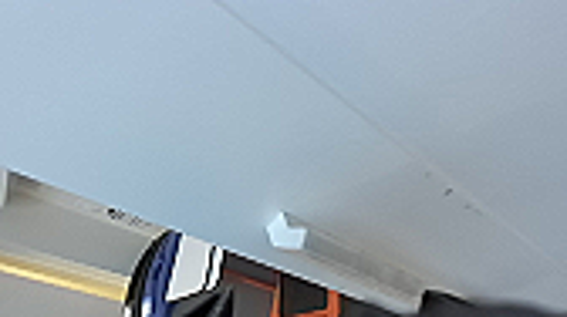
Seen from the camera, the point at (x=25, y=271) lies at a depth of 1.72 m.
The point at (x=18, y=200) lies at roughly 1.61 m from the camera.
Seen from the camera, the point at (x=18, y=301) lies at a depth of 1.74 m.
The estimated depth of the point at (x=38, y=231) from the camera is 1.62 m.
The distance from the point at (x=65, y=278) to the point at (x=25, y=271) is 0.22 m.
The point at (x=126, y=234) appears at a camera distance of 1.80 m.
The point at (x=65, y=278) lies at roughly 1.78 m from the camera.
